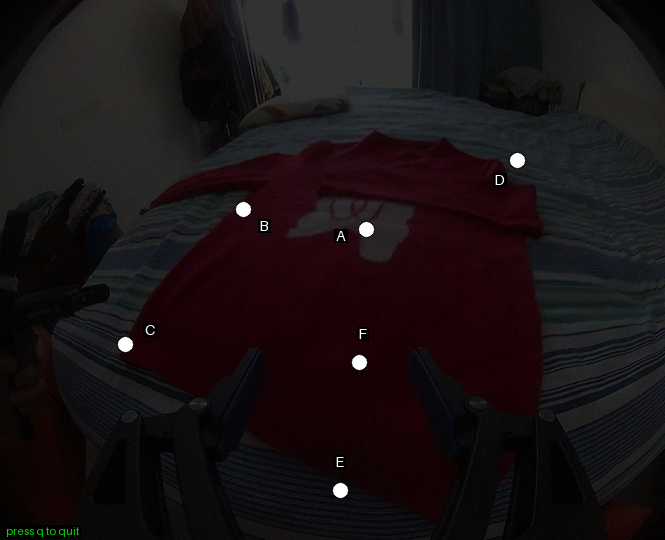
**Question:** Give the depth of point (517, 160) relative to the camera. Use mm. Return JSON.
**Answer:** {"estimate_mm": 398}

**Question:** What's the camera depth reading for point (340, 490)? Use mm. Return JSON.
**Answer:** {"estimate_mm": 103}

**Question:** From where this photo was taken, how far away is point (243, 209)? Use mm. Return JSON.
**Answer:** {"estimate_mm": 311}

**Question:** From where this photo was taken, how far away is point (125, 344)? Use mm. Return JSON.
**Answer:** {"estimate_mm": 177}

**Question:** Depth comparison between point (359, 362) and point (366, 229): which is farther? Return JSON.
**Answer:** {"estimate": "point (366, 229)"}

